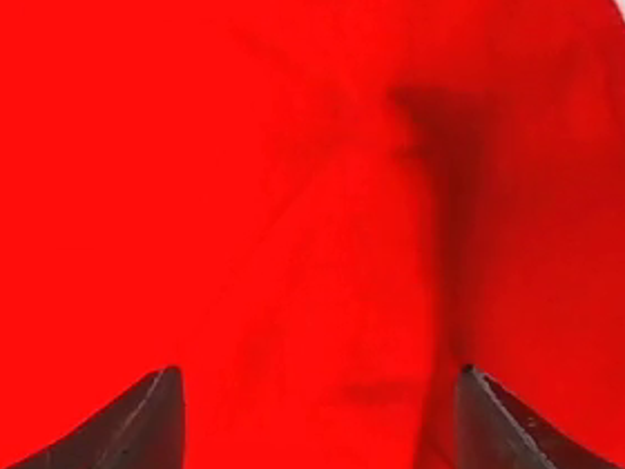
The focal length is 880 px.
(1) What depth does the camera see the point at (534, 450) at, in centimetres? Tell me briefly.
Solution: That's 10.1 cm.
(2) What's the camera depth reading for the point at (393, 445), in centimetres? Tell me briefly.
Solution: Around 23.1 cm.
(3) Which is the more distant of the point at (291, 345) and the point at (126, 396)? Tell me briefly.
Solution: The point at (291, 345) is the more distant one.
(4) the depth at the point at (594, 445), in centimetres? Tell me briefly.
Solution: Roughly 21.4 cm.
(5) how far the point at (291, 345) from the point at (335, 396)
In centimetres, please. Tell me briefly.
Solution: Just about 1.8 cm.
(6) Distance of the point at (208, 48) from the lens, in centimetres? Tell me briefly.
Solution: About 21.6 cm from the camera.
(7) How far from the camera would you say the point at (335, 396) is, in centimetres? Tell me briefly.
Solution: It's about 23.4 cm away.
